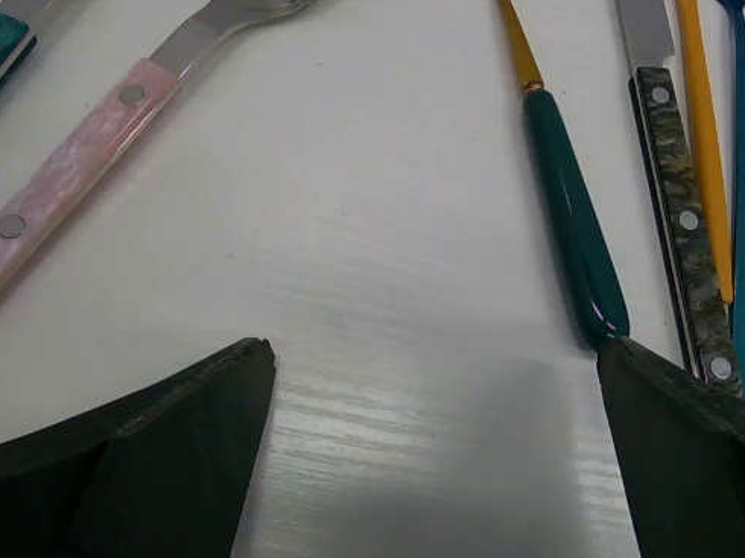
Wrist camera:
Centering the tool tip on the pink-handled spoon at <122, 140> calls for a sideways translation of 8.7 cm to the left.
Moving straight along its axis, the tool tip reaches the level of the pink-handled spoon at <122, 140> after 5.1 cm.
